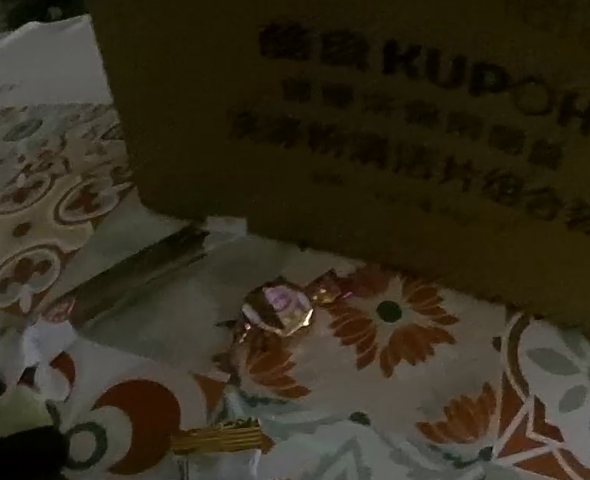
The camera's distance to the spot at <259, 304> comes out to 15.7 centimetres.
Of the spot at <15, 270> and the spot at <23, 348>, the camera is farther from the spot at <15, 270>.
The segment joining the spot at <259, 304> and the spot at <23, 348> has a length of 8.4 centimetres.
